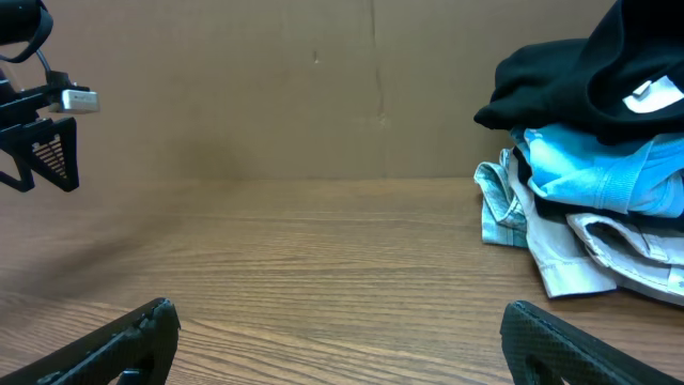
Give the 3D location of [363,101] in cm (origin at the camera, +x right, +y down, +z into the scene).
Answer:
(4.2, -15.0, 58.1)

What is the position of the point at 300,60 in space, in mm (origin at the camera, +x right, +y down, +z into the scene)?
(-63, -217, 575)

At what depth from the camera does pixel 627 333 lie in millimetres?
286

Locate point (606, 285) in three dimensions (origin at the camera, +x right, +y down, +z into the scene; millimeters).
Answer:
(238, 84, 305)

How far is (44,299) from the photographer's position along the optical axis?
44.0cm

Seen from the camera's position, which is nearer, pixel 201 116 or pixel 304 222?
pixel 304 222

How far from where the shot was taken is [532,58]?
14.93 inches

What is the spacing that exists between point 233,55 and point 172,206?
30.3 centimetres

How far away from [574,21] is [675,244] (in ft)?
1.05

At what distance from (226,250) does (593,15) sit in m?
0.58

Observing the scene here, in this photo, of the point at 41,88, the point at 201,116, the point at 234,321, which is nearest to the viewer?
the point at 234,321

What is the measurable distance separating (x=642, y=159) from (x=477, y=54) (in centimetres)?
30.0

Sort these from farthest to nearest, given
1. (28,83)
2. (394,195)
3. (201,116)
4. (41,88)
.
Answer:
1. (28,83)
2. (201,116)
3. (394,195)
4. (41,88)

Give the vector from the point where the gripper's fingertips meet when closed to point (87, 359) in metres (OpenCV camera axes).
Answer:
(-0.045, -0.004, -0.033)

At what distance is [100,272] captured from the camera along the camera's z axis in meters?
0.48

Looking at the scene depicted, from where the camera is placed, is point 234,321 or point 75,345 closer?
point 75,345

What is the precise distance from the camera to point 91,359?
0.06 metres

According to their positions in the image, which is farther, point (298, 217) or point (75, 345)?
point (298, 217)

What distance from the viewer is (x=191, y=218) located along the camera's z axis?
0.60 m

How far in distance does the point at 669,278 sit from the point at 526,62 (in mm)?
244

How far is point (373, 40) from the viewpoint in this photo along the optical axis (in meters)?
0.53

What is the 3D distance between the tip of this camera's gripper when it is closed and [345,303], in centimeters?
28.1

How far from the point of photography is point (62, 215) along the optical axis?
688 millimetres

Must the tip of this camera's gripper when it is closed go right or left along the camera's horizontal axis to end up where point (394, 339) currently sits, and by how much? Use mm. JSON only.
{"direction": "right", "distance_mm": 51}

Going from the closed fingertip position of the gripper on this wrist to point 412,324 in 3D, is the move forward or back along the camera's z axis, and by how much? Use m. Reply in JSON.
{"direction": "forward", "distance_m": 0.231}

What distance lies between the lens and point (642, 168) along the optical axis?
26.4 cm

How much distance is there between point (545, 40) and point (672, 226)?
0.30 m
